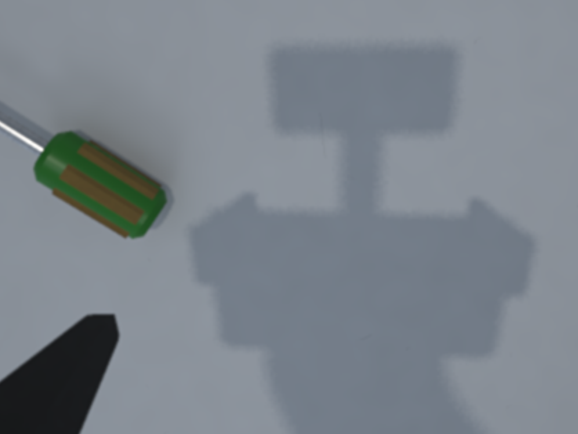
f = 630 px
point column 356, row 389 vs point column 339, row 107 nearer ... Point column 339, row 107.
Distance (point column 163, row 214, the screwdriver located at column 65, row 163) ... 0.046 metres.
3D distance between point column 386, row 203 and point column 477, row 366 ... 0.097 metres.
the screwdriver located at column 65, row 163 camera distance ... 0.238 metres.
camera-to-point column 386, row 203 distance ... 0.250 metres.
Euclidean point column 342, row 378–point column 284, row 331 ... 0.039 metres.
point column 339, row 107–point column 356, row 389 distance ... 0.145 metres.
